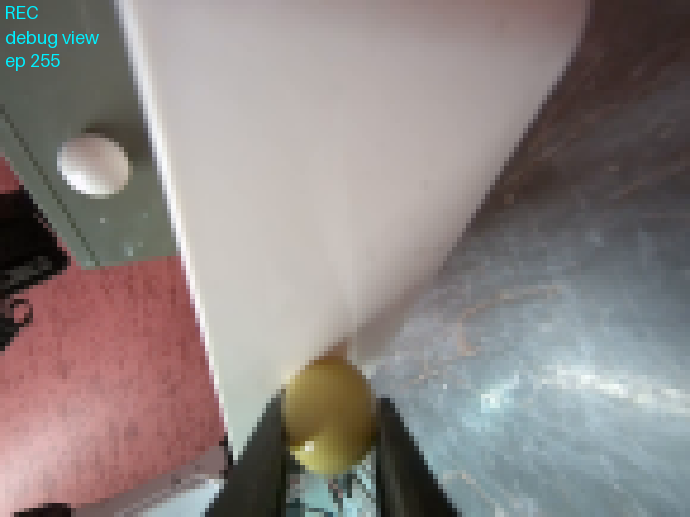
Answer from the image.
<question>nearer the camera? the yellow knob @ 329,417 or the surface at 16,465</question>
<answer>The yellow knob @ 329,417</answer>
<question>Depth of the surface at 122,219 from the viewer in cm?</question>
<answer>18.1 cm</answer>
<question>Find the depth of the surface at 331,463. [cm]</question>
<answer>7.8 cm</answer>
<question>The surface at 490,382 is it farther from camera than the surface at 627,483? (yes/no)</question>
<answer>Yes</answer>
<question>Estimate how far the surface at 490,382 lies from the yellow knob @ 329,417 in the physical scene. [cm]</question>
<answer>12.7 cm</answer>
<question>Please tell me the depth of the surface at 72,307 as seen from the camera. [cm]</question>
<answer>59.3 cm</answer>
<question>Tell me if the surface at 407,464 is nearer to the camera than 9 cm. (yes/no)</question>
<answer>Yes</answer>
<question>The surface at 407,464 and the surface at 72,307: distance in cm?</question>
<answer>80.1 cm</answer>
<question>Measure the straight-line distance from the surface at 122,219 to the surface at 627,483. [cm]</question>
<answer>28.2 cm</answer>
